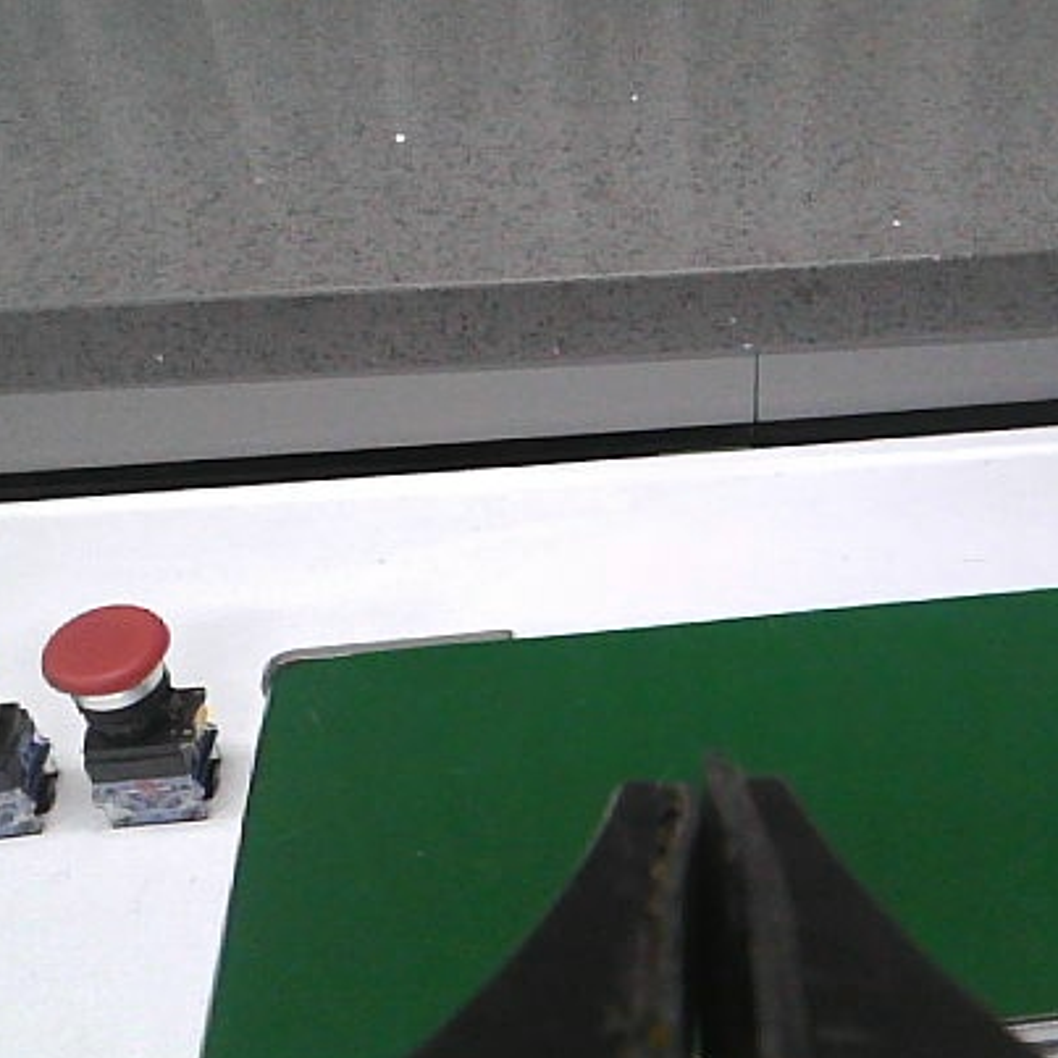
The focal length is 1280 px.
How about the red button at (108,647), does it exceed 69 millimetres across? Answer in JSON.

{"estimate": false}

